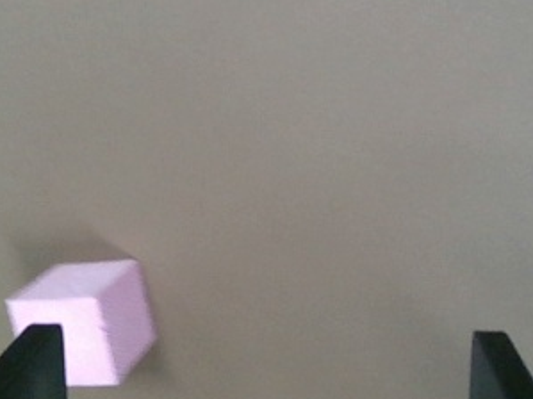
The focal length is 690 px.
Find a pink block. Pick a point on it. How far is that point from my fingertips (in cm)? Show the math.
Where the fingertips would meet: pixel (268, 366), depth: about 16.4 cm
Pink block: pixel (98, 298), depth: about 42.3 cm
Ahead = object depth - fingertip depth = 42.3 - 16.4 = 25.9 cm
Right of the fingertips: about -12.1 cm
Down from the fingertips: about 5.6 cm
Total distance = sqrt(ahead^2 + right^2 + down^2) = sqrt(25.9^2 + (-12.1)^2 + 5.6^2) = 29.1 cm
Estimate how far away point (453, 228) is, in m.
0.431
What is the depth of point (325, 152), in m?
0.439
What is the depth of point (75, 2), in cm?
45.7
